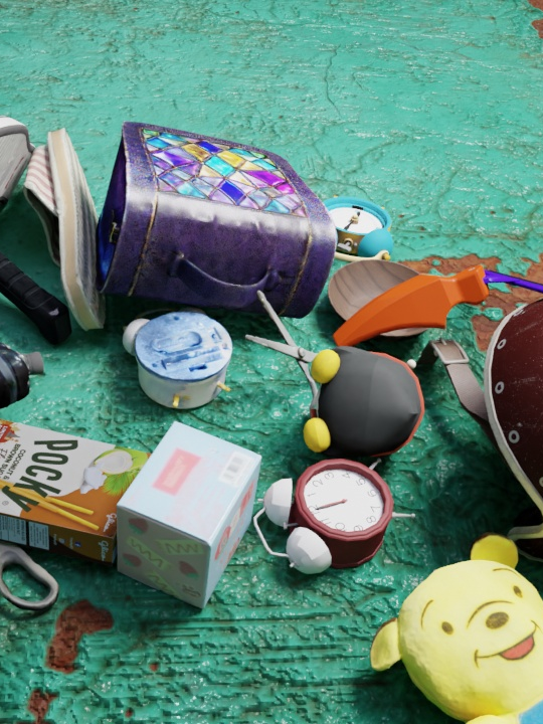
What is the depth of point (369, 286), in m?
0.948
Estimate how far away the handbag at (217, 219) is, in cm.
89.7
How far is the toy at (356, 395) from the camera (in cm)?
82.7
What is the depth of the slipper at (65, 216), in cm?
93.0
